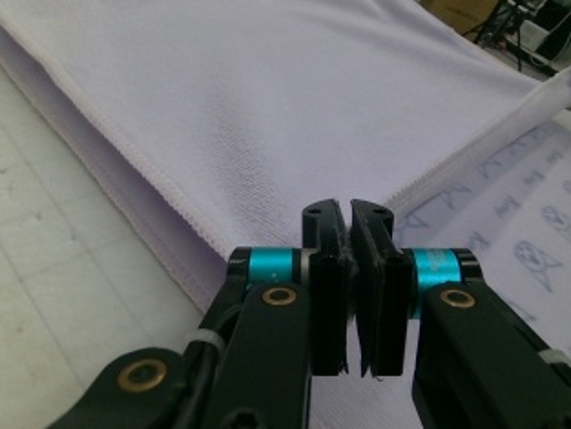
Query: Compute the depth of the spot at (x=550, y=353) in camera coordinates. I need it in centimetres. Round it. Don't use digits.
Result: Six centimetres
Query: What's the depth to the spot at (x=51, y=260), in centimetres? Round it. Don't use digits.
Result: Thirteen centimetres
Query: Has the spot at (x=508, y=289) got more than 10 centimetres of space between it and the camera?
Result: Yes
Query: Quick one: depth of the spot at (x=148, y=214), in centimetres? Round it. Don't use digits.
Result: Fifteen centimetres
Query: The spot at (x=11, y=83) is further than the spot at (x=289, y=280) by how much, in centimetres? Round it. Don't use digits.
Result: Ten centimetres
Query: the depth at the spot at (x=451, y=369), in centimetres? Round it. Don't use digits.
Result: Six centimetres
